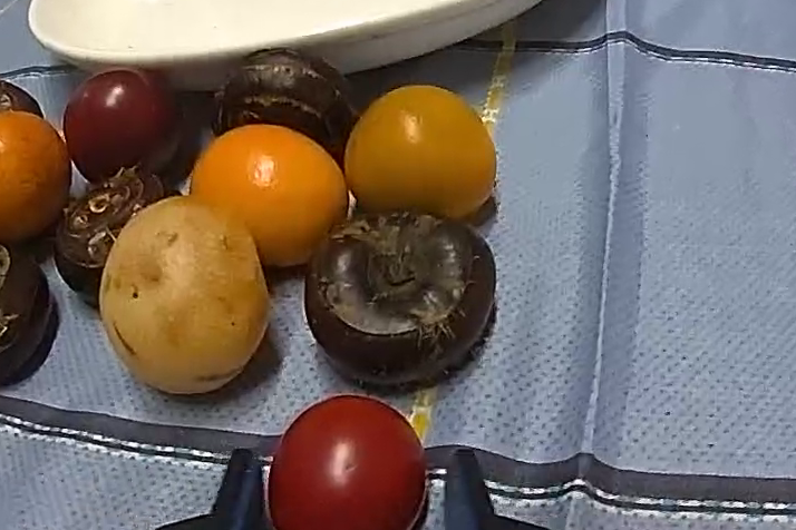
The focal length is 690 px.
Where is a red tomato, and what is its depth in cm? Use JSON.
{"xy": [347, 482], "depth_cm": 11.3}
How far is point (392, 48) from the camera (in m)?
0.20
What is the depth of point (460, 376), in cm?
14.7
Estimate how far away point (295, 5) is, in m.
0.27
